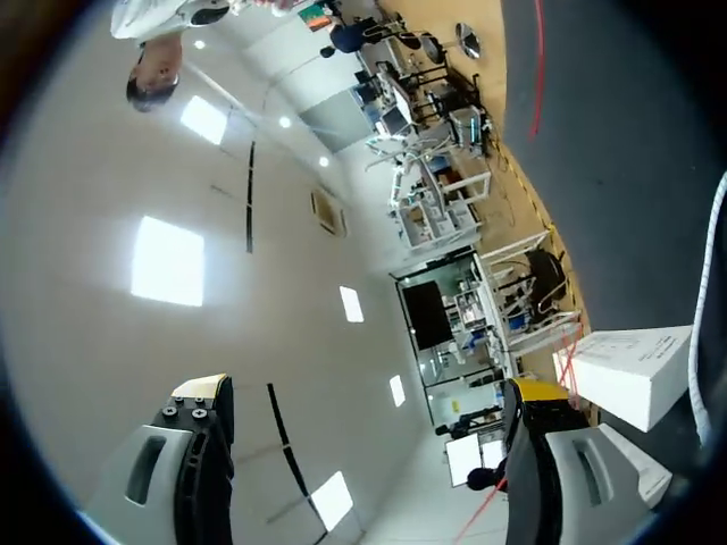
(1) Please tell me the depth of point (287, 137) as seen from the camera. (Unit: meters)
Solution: 3.632m
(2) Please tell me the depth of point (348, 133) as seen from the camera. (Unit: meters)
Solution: 5.364m
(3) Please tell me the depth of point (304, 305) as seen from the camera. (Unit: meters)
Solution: 2.761m
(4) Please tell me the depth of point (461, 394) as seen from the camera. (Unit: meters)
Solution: 5.106m
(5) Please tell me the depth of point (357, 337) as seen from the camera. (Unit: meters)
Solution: 3.731m
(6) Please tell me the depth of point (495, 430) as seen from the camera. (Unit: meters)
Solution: 2.323m
